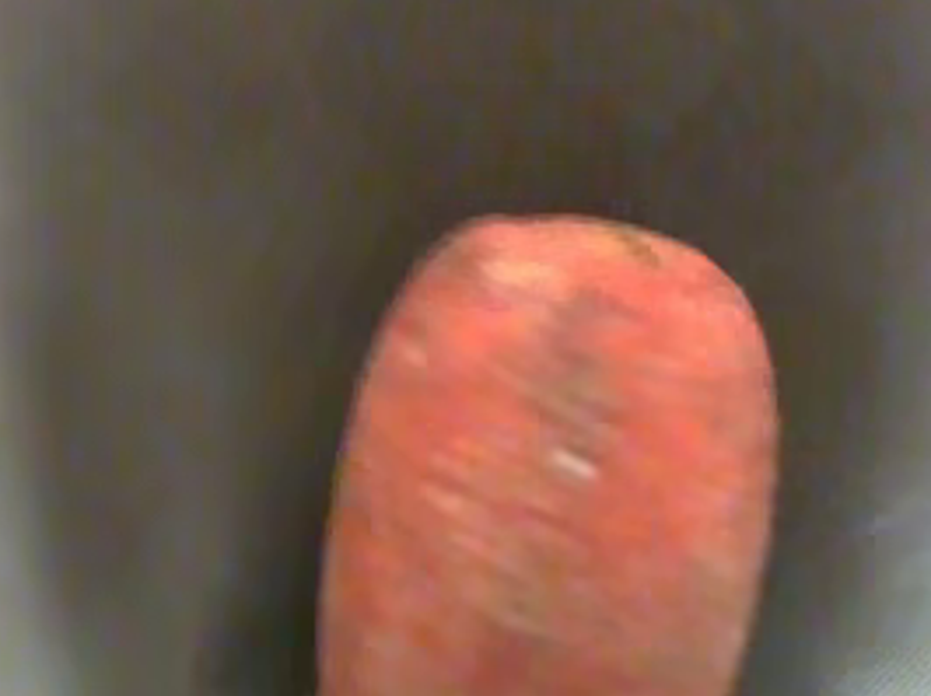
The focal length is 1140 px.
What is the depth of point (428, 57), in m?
0.09
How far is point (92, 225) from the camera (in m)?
0.09
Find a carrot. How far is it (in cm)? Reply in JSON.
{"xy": [547, 536], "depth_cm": 7.1}
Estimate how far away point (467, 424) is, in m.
0.07
